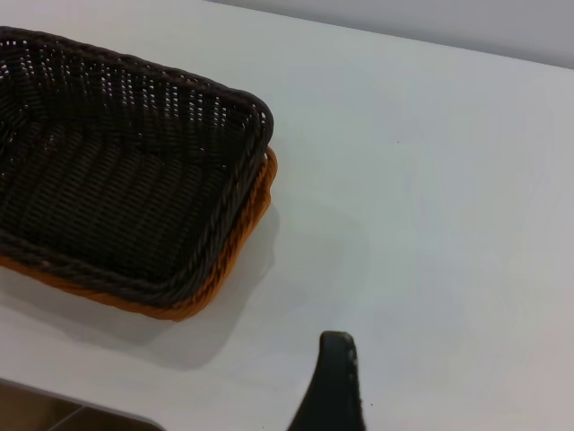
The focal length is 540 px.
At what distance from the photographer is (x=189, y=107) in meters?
0.516

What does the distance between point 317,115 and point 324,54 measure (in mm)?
110

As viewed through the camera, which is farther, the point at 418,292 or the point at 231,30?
the point at 231,30

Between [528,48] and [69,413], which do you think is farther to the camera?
[528,48]

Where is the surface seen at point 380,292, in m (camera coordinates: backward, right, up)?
(-0.522, 0.094, -0.069)

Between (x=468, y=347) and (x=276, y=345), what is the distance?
0.172 meters

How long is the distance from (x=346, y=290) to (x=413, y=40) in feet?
1.267

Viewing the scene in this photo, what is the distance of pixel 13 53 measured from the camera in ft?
1.800

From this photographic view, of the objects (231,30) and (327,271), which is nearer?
(327,271)

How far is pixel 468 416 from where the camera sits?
1.506ft

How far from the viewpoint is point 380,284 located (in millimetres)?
527

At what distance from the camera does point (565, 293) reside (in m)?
0.526

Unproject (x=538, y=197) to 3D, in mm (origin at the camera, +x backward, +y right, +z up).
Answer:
(-590, 275, 25)

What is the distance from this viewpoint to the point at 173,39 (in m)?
0.721

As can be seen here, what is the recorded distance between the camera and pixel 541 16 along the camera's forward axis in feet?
2.251

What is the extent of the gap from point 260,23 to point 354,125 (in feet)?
0.714

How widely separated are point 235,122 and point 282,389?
24.0 centimetres

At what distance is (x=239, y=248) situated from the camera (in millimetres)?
460

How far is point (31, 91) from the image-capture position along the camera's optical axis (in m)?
0.581

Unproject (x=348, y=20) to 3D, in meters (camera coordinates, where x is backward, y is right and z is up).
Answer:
(-0.777, 0.094, 0.283)

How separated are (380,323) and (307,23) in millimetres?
440
